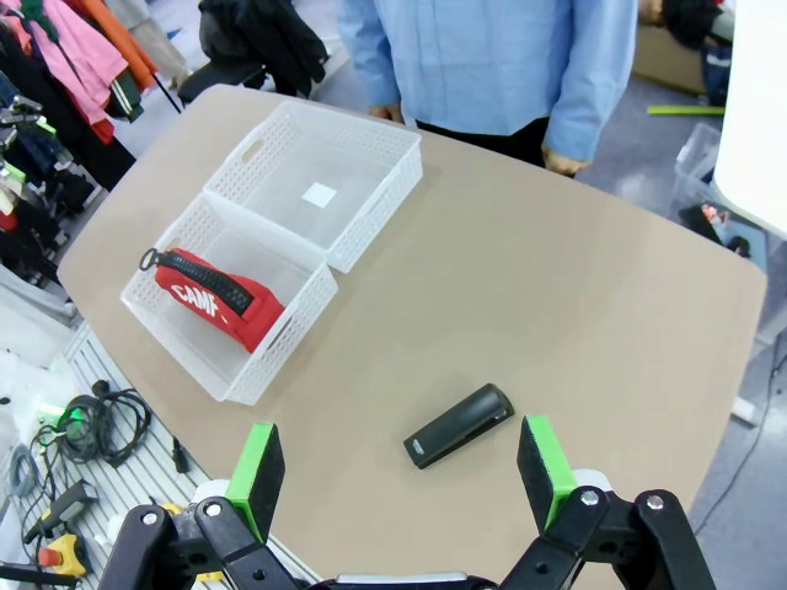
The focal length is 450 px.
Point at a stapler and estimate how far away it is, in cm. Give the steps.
Pixel: (458, 425)
Endpoints: (409, 457), (505, 396)
Apparent span = √((505 - 409)² + (457 - 396)²) = 114 px
Physical span ≈ 11.5 cm
Distance = focal length × physical span / apparent span = 450 × 11.5 / 114 = 45.4 cm
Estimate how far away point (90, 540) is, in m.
0.656
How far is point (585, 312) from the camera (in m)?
0.491
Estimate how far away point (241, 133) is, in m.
0.817
